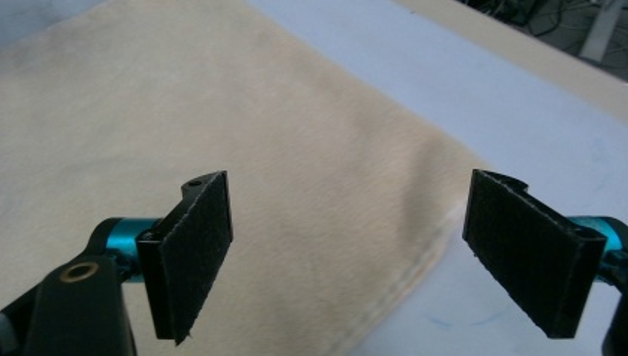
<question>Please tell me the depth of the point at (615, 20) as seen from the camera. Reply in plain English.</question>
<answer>The depth is 48.8 in.</answer>
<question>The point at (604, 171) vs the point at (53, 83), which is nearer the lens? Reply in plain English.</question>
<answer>The point at (604, 171) sits closer.</answer>
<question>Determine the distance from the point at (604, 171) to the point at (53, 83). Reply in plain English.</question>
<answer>Estimated: 15.8 in.</answer>
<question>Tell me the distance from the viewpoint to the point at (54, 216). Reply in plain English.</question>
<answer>Looks like 7.5 in.</answer>
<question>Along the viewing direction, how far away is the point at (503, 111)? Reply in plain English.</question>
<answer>That's 9.1 in.</answer>
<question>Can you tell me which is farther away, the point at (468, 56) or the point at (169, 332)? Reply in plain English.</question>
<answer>The point at (468, 56) is the farther one.</answer>
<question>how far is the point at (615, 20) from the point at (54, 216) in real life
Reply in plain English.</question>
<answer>Roughly 70.3 in.</answer>
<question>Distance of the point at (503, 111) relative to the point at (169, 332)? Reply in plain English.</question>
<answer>Approximately 9.7 in.</answer>
